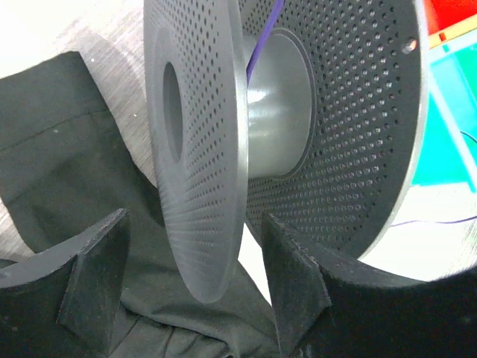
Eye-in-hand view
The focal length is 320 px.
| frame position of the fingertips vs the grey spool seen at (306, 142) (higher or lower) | lower |
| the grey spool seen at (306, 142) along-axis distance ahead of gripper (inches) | 1.4 |
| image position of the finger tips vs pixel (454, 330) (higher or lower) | higher |
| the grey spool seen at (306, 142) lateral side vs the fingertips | right |
